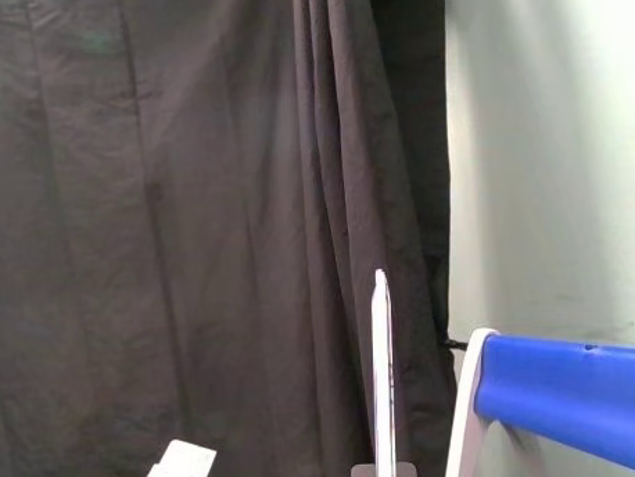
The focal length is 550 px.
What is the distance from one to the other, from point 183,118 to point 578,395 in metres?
1.017

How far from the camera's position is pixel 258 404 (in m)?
1.131

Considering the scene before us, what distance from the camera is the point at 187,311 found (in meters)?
1.152

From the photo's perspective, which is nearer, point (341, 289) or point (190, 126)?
point (341, 289)

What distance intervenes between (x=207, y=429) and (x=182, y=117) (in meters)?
0.657

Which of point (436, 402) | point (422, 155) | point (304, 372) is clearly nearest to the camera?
point (436, 402)

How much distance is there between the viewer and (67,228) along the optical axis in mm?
1167

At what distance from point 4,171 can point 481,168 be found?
3.300ft

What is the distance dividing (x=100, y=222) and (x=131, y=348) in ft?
0.887

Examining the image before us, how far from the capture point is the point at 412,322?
87.6 centimetres

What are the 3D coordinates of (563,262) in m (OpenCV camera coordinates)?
(0.436, 0.043, 0.941)

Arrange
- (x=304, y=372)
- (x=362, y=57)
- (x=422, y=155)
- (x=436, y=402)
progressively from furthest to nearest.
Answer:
(x=422, y=155) > (x=304, y=372) > (x=362, y=57) > (x=436, y=402)

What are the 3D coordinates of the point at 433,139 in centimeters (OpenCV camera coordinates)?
(25.0, -21.2, 118.4)

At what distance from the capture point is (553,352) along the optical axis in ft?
1.250

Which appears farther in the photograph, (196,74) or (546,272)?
(196,74)

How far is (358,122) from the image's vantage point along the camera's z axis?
0.904m

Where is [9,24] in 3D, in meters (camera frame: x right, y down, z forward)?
(-0.640, -0.443, 1.210)

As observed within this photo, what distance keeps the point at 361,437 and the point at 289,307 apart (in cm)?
30.2

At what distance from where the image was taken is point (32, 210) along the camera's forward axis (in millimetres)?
1171

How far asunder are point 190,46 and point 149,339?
24.53 inches

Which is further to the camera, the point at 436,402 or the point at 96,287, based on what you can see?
the point at 96,287

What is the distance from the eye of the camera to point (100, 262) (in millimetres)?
1161

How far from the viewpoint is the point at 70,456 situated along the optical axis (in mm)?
1123
